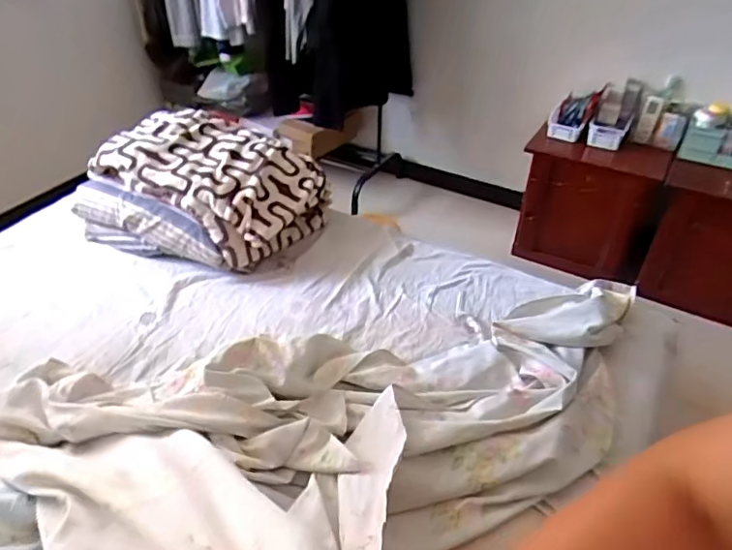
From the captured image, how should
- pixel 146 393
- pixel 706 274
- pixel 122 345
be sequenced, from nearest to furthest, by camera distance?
pixel 146 393 → pixel 122 345 → pixel 706 274

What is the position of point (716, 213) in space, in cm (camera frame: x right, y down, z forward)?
(107.2, -18.8, 168.8)

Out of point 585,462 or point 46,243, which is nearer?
point 585,462

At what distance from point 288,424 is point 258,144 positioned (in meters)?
0.898

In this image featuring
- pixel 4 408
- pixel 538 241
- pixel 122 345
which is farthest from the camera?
pixel 538 241

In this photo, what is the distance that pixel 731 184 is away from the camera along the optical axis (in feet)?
5.459

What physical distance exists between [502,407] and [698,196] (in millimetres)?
1107

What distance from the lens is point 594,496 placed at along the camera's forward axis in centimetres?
39.2

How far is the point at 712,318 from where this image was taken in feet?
5.786

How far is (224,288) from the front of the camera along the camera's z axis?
1.447 metres

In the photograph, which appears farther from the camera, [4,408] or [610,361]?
[610,361]

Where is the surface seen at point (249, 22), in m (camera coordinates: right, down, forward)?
(-0.450, -0.973, 2.127)

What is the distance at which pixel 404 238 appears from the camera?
1594 mm

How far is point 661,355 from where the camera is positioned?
1247mm

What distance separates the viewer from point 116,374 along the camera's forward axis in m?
1.214

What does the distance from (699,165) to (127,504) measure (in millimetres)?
1790

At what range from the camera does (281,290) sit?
4.702 ft

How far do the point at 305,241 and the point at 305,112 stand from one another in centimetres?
95.4

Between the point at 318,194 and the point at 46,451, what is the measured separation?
3.041 ft

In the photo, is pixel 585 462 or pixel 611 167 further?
pixel 611 167

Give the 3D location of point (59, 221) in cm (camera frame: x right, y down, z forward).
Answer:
(-89.2, -15.6, 160.4)

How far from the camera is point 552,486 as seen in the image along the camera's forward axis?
99.4 centimetres

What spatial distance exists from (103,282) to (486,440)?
110.4 cm
